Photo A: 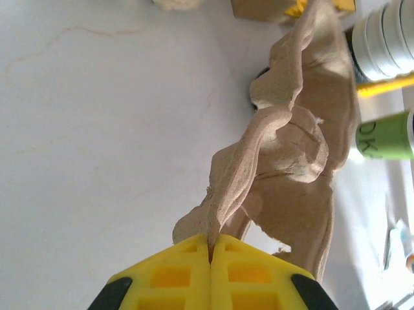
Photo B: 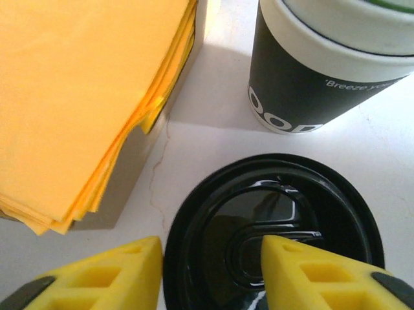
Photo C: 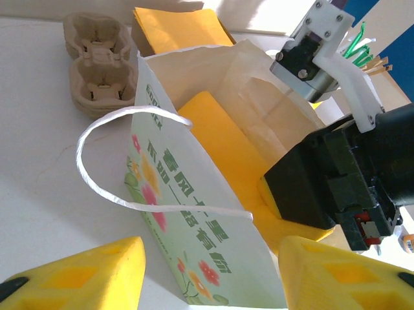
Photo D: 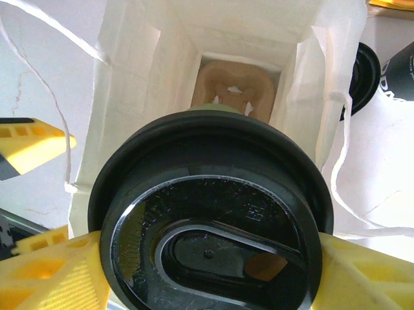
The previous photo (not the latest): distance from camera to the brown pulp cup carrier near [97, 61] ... 41.6cm
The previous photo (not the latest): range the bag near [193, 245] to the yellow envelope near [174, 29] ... 47.3cm
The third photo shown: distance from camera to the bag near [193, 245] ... 24.8cm
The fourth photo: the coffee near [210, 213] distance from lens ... 8.1cm
